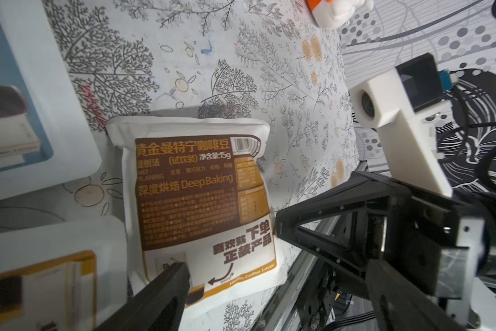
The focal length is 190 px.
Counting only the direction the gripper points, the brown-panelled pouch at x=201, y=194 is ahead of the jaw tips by 2.8 centimetres.
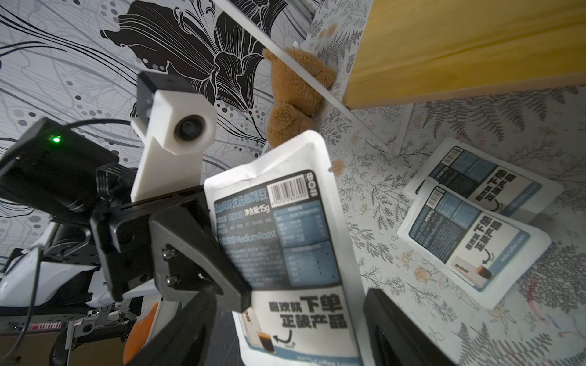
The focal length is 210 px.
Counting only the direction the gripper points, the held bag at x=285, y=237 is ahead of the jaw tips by 1.4 centimetres.
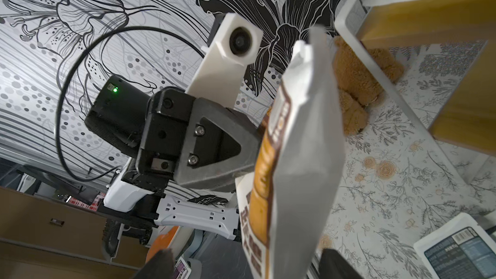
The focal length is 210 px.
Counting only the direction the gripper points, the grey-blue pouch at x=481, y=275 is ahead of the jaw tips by 11.0 centimetres.
